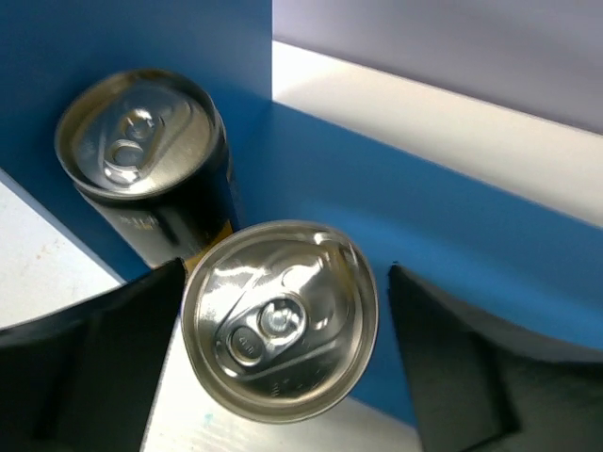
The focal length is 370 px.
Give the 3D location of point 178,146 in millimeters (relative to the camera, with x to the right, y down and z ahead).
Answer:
(-40, -27, 122)

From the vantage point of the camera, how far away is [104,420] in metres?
0.091

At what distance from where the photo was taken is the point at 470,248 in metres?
0.277

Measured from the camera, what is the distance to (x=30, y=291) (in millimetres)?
252

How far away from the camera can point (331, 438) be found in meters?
0.224

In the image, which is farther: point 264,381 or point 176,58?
point 176,58

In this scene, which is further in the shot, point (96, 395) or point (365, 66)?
point (365, 66)

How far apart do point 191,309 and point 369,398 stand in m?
0.147

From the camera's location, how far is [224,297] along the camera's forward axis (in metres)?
0.135

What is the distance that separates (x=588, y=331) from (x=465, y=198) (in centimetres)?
12.5

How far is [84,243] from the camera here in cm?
16.7

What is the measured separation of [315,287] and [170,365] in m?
0.153

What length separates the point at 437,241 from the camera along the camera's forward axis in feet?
0.911

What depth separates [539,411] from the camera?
0.189 ft

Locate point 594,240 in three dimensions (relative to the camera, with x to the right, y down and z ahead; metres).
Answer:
(0.233, 0.010, 0.289)

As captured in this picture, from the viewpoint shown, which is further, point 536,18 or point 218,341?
point 536,18

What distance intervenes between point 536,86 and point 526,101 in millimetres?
17

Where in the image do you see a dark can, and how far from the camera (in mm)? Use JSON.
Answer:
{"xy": [280, 320], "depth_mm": 129}
